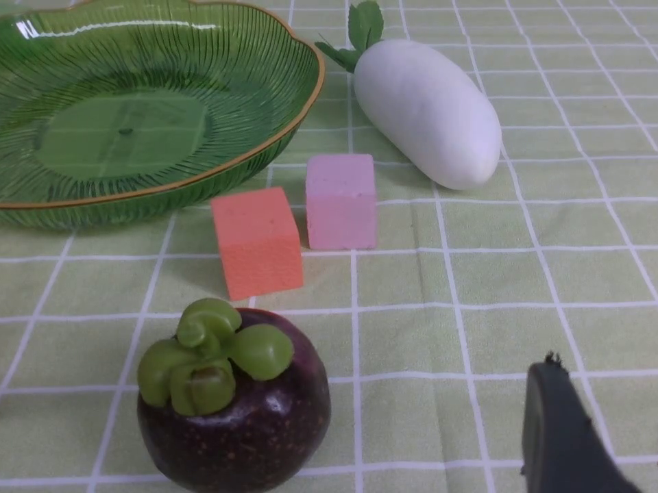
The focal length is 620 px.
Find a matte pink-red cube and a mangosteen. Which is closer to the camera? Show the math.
Matte pink-red cube: at (342, 192), depth ≈ 29.4 cm
Mangosteen: at (235, 399), depth ≈ 19.2 cm
Comparison: 19.2 < 29.4
Closer: mangosteen
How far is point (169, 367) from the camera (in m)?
0.19
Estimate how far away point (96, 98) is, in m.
0.42
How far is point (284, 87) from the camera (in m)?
0.40
